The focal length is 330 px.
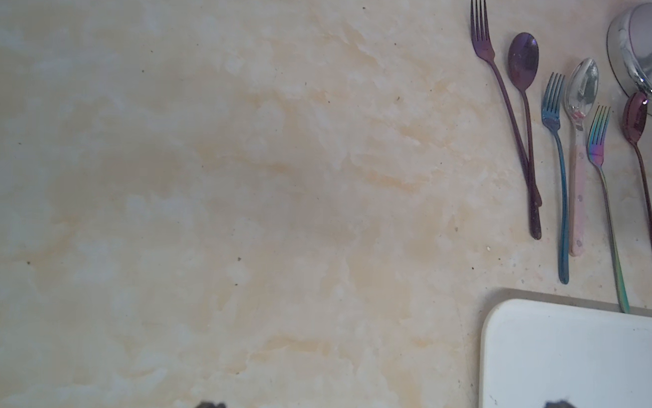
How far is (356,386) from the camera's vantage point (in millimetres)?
241

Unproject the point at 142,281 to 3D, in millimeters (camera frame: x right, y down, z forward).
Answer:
(-117, 47, 234)

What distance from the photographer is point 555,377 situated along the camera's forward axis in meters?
0.266

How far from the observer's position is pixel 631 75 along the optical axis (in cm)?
35.5

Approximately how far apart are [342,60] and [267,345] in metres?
0.225

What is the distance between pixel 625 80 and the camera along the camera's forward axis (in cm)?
35.9

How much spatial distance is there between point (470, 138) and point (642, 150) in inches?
9.41

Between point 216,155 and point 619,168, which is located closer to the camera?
point 216,155

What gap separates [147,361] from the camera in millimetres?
224

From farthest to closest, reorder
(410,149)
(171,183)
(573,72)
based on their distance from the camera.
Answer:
(573,72)
(410,149)
(171,183)

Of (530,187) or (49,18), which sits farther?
(530,187)

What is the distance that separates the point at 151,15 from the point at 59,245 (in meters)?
0.166

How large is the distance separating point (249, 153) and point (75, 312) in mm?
142

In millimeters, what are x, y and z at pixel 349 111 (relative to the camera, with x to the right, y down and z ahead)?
(23, -73, 287)

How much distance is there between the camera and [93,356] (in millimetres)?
221

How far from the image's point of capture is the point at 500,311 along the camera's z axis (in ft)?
0.882

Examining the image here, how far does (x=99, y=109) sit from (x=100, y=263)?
9.8cm

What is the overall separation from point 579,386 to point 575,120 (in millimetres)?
251

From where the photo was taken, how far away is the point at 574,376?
10.63 inches

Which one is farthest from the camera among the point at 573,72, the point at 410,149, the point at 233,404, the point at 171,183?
the point at 573,72

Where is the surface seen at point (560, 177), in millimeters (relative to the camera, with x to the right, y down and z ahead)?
(245, -26, 320)

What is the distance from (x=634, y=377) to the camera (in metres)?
0.281

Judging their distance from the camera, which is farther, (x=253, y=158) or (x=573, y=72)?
(x=573, y=72)
